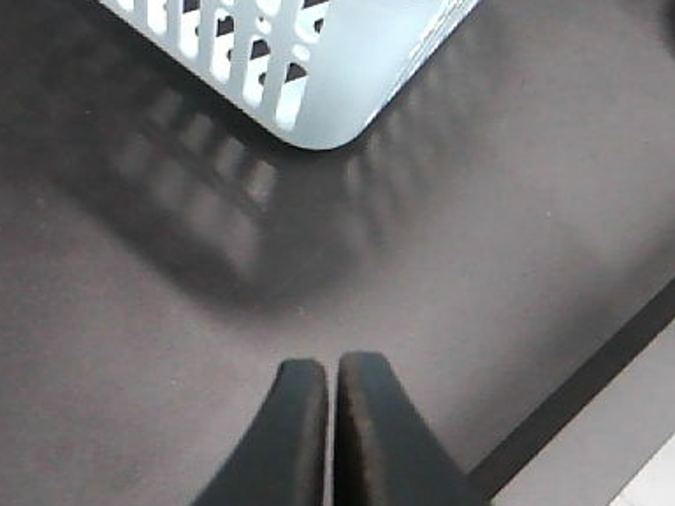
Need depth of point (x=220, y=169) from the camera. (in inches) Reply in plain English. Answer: The estimated depth of point (x=220, y=169) from the camera is 13.5 inches.
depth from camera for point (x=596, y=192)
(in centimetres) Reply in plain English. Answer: In this image, the depth of point (x=596, y=192) is roughly 38.1 centimetres.
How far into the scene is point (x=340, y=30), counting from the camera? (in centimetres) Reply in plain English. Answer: The camera sees point (x=340, y=30) at a depth of 26.2 centimetres.
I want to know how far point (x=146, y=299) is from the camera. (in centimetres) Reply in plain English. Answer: The camera is separated from point (x=146, y=299) by 31.7 centimetres.
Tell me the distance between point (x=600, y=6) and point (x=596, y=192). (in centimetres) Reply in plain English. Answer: The distance from point (x=600, y=6) to point (x=596, y=192) is 10.6 centimetres.
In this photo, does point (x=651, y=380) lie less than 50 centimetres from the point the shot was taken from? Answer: Yes.
